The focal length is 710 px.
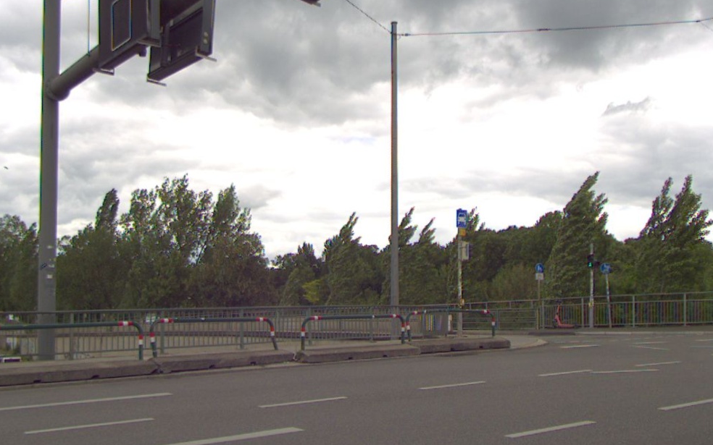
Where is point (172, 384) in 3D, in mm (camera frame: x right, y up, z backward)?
(-2870, -2423, -10763)

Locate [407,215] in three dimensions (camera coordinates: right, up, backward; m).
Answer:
(3.14, 0.36, -45.75)

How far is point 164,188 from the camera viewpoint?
7858cm

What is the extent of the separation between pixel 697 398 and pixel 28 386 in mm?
9515

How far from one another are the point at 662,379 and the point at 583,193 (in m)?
25.5

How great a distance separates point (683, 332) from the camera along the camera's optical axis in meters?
23.3

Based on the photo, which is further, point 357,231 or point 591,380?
point 357,231

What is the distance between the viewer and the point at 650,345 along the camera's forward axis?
711 inches

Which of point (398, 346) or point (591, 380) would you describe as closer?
point (591, 380)

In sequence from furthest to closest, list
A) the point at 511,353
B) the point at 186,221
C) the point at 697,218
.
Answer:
the point at 186,221 → the point at 697,218 → the point at 511,353

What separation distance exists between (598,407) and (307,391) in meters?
3.83

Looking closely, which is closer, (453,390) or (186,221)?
(453,390)

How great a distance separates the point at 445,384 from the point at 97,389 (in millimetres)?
5279

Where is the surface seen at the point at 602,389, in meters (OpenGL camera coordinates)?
(3.46, -2.29, -10.36)

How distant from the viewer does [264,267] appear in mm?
58405

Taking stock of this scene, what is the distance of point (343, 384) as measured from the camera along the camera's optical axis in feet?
35.2

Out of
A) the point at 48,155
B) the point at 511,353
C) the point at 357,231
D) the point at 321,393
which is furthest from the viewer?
the point at 357,231

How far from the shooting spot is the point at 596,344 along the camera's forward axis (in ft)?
60.7

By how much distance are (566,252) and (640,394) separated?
26.1 meters

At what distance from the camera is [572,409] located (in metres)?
8.58

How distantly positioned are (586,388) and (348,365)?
4.65 meters

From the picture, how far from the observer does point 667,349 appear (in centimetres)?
1712

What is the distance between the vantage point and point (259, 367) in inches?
508
